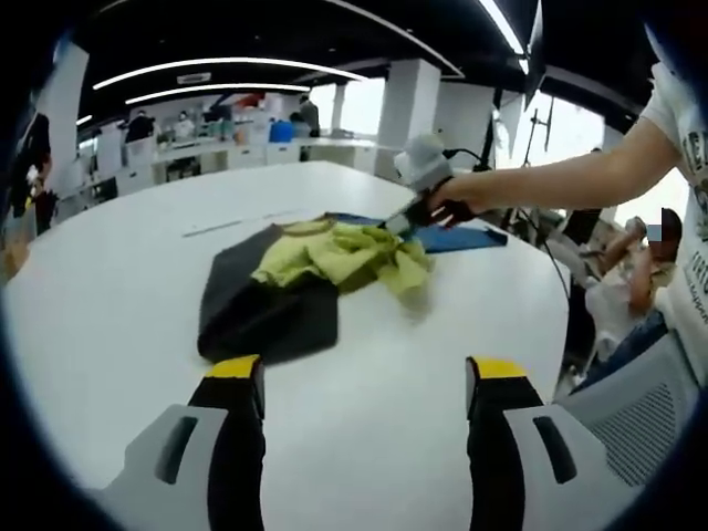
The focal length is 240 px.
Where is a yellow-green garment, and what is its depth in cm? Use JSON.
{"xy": [350, 254], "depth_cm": 31.9}
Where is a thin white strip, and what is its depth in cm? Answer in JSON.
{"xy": [225, 85], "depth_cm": 372.8}
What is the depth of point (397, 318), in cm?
26.8
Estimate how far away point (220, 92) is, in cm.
384.5
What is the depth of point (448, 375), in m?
0.205
